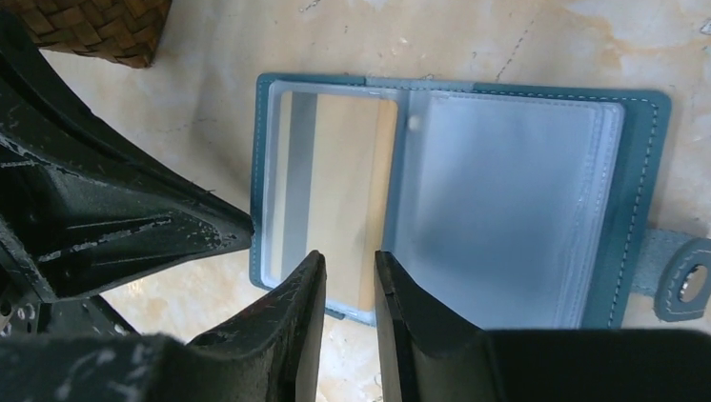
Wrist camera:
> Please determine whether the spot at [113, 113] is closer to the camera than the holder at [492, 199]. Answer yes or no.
No
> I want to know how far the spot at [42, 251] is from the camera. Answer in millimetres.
156 mm or so.
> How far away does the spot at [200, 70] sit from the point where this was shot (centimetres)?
Roughly 21 cm.
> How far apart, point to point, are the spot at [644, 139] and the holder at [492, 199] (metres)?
Roughly 0.05 m.
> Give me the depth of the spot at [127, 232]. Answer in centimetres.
It's roughly 17 cm from the lens.
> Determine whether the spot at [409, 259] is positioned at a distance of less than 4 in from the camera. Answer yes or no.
No
